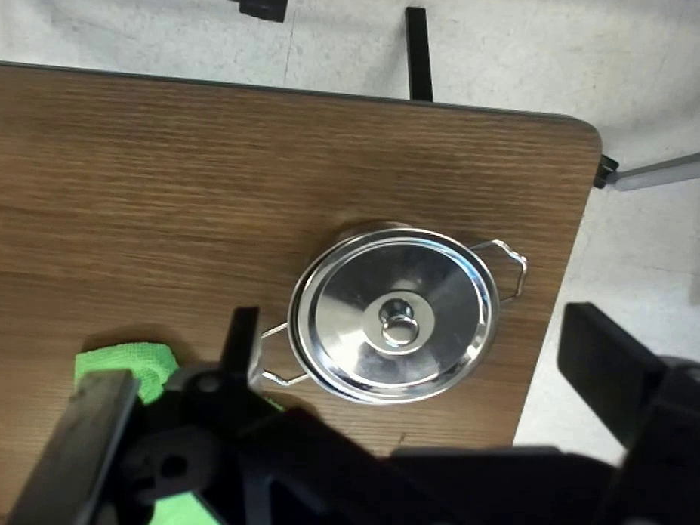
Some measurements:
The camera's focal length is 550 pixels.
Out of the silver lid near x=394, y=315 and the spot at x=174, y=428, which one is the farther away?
The silver lid near x=394, y=315.

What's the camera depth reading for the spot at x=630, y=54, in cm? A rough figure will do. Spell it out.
Ninety-six centimetres.

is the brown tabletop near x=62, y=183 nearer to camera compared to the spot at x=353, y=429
Yes.

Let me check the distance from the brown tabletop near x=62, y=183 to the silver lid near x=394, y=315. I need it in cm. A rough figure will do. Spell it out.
Eighteen centimetres.

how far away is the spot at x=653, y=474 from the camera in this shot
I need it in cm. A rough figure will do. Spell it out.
Eight centimetres.

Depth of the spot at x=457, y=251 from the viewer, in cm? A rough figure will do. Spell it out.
Twenty-eight centimetres.

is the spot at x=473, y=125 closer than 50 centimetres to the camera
Yes.

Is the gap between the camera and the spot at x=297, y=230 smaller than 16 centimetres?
No.

